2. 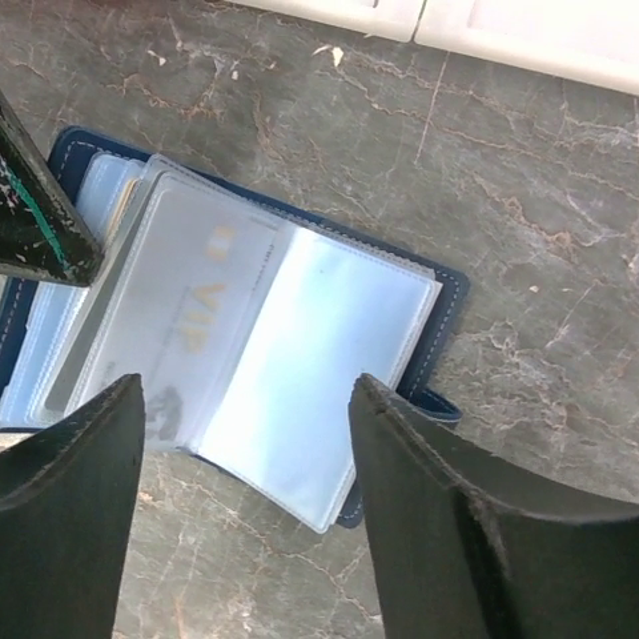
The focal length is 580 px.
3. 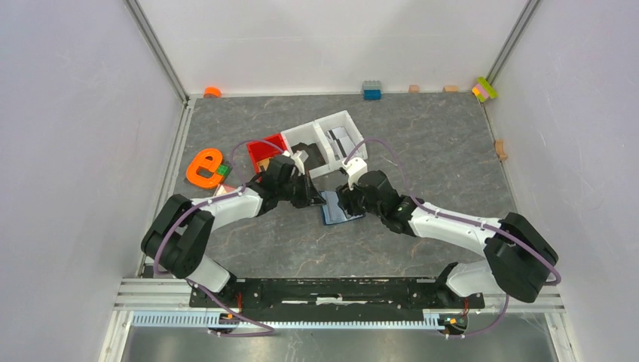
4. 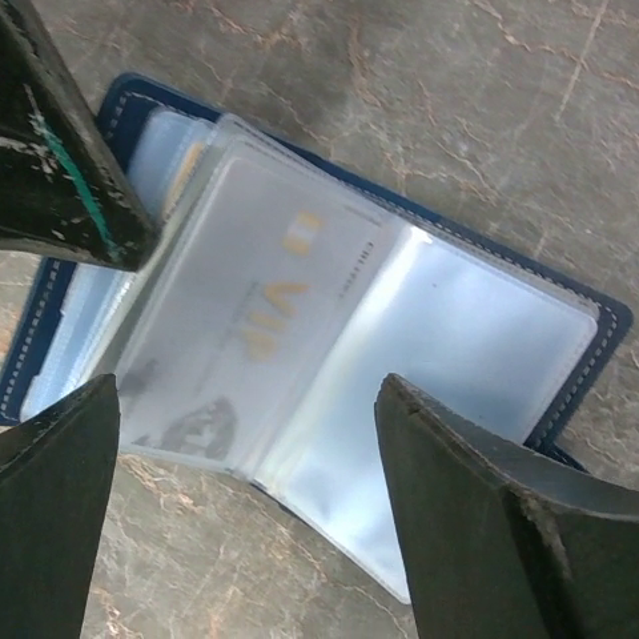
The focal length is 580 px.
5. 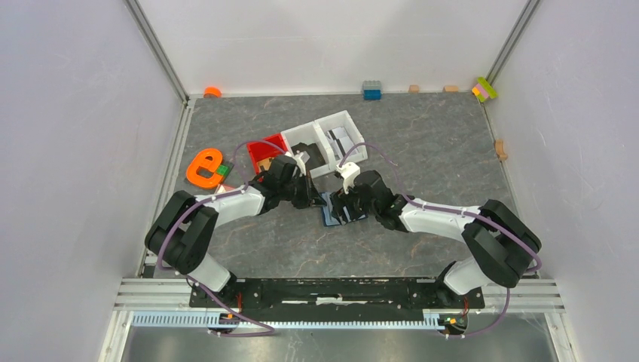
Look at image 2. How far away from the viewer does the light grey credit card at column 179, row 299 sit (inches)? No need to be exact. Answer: 7
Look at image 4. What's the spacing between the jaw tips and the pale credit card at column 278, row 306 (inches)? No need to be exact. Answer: 1
